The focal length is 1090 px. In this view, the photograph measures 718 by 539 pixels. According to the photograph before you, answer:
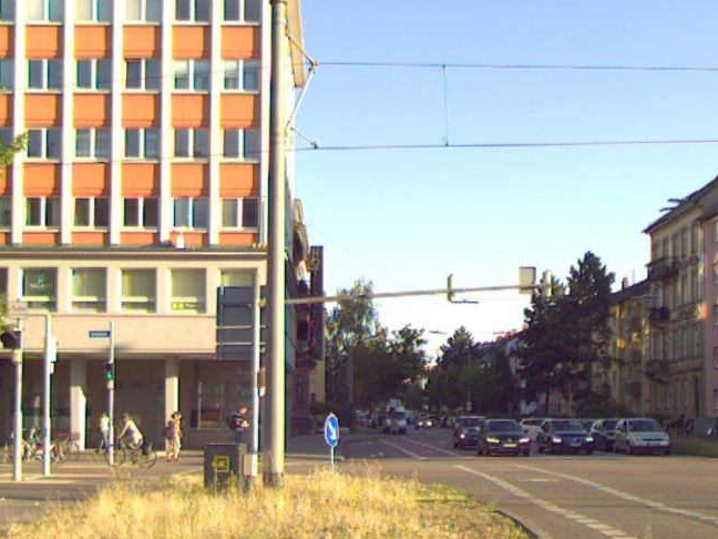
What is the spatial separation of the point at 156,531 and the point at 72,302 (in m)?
36.1

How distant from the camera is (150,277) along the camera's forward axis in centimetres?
4551

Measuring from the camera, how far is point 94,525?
1037 centimetres

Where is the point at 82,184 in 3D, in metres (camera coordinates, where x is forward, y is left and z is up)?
(45.82, 11.65, 3.36)

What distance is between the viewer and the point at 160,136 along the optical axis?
45959mm

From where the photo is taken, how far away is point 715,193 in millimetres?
81559

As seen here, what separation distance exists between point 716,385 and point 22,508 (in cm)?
7085

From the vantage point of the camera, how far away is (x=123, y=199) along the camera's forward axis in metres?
48.6

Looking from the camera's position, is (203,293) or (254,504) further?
(203,293)

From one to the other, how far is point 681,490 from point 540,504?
3.90m

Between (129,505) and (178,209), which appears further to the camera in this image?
(178,209)

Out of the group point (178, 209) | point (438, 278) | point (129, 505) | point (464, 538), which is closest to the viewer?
point (464, 538)

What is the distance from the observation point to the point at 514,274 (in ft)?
124

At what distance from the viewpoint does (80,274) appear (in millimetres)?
45400

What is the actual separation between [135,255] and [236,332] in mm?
8996

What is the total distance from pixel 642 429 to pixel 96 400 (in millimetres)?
24747

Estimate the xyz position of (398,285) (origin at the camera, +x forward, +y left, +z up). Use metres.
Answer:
(37.64, -1.32, -0.56)

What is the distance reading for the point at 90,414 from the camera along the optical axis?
2002 inches

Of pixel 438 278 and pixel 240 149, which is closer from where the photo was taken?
pixel 438 278

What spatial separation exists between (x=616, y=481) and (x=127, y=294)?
2984cm

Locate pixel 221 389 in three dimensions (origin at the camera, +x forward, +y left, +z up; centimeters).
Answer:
(5146, 664, -550)

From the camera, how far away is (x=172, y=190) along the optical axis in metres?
46.0

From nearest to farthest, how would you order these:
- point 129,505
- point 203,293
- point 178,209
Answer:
point 129,505
point 203,293
point 178,209
